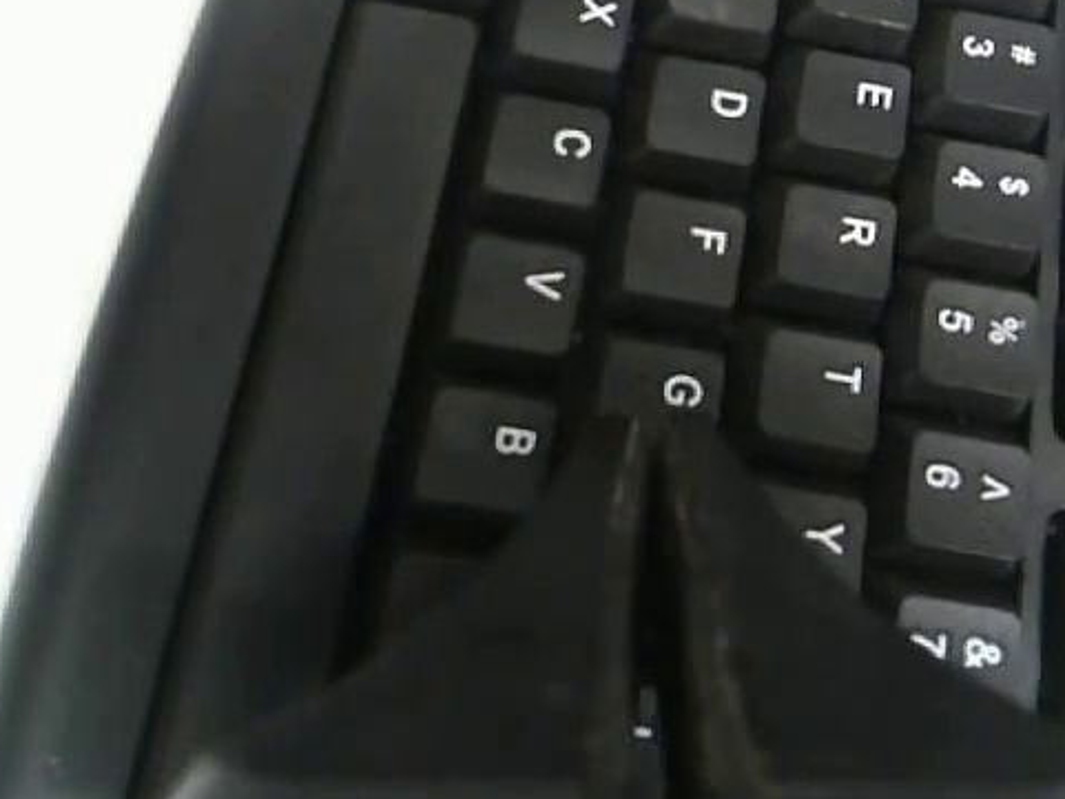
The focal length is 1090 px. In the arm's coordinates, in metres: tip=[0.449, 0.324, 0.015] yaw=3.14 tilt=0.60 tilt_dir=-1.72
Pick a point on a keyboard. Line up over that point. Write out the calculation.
Keyboard: at (727, 105)
Spot straight below the gripper: (646, 549)
Offset right in the image: about 0.010 m
Offset up in the image: about 0.055 m
Image right, in the arm's axes = (cos(yaw), sin(yaw)) = (cos(3.14), sin(3.14)) = (-1.000, 0.002)
Image up, in the arm's axes = (-sin(yaw), cos(yaw)) = (-0.002, -1.000)
Move = offset right * image right + offset up * image up = 0.010 * (-1.000, 0.002) + 0.055 * (-0.002, -1.000) = (-0.010, -0.055) m
Target = tip + move = (0.449, 0.324) + (-0.010, -0.055) = (0.439, 0.269) m
Distance to move = sqrt((-0.010)^2 + (-0.055)^2) = 0.056 m
Lined up before moving (within 0.02 m)? 0.056 >= 0.02, so no
